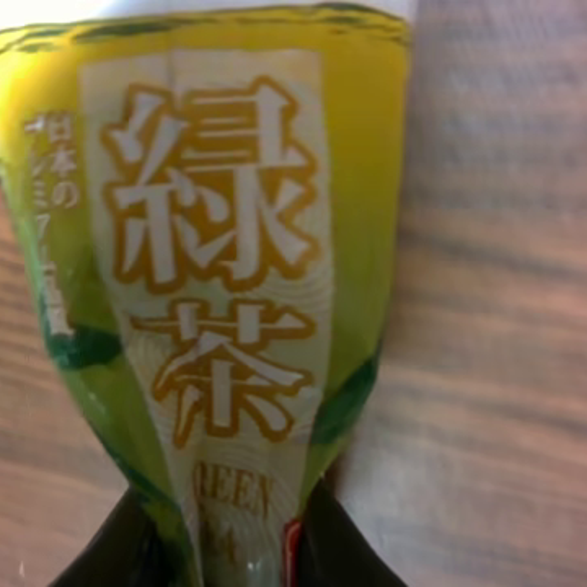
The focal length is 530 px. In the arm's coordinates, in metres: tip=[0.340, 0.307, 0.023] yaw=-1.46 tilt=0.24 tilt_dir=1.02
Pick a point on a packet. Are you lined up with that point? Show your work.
Packet: at (198, 114)
Going straight down, the gripper lands at: (253, 403)
Offset right in the picture ≈ -0.001 m
Offset up in the picture ≈ 0.063 m
Picture right, in the arm's axes = (cos(yaw), sin(yaw)) = (cos(-1.46), sin(-1.46)) = (0.111, -0.994)
Picture up, in the arm's axes = (-sin(yaw), cos(yaw)) = (0.994, 0.111)
Move = offset right * picture right + offset up * picture up = -0.001 * (0.111, -0.994) + 0.063 * (0.994, 0.111) = (0.063, 0.008) m
Goal = tip + move = (0.340, 0.307) + (0.063, 0.008) = (0.403, 0.315) m
Distance to move = sqrt(0.063^2 + 0.008^2) = 0.064 m
Lined up (within 0.02 m)? 0.064 >= 0.02, so no
